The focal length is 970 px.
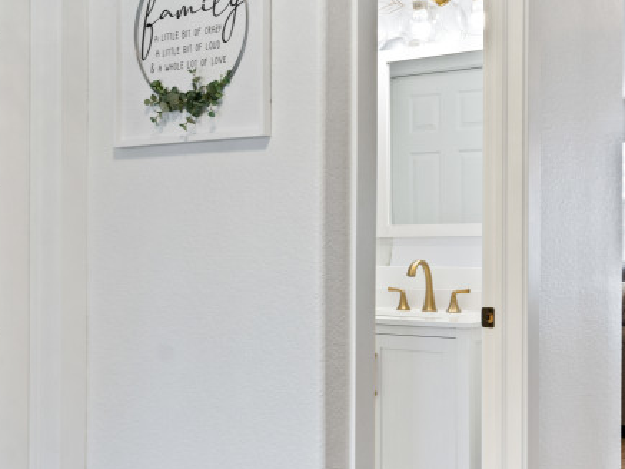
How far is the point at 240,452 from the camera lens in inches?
79.8

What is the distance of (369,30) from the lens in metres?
2.02

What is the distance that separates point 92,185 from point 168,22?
424 millimetres

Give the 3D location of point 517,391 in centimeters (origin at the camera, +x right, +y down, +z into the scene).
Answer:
(54, 42, 260)

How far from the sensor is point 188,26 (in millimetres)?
2124

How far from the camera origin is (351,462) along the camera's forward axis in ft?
6.49

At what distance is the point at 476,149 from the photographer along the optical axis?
138 inches

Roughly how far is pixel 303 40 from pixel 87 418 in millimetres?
1018

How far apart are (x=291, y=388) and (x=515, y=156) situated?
1025mm

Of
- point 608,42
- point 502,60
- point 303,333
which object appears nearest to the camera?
point 303,333

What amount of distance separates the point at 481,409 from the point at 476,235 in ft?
2.45

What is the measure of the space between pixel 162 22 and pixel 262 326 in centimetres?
72

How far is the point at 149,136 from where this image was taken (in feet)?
7.14

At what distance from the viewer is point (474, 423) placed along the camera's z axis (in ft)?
9.92

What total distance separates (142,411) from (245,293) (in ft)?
1.30

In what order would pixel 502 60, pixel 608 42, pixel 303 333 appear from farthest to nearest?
1. pixel 608 42
2. pixel 502 60
3. pixel 303 333

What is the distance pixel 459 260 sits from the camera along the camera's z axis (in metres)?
3.50

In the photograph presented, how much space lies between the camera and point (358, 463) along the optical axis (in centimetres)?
199

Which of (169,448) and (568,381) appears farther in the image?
(568,381)

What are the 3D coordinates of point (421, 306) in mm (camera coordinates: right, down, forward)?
(392, 262, 3530)

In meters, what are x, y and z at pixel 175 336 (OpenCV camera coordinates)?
(-0.30, 0.23, 2.13)

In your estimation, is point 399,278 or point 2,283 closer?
point 2,283
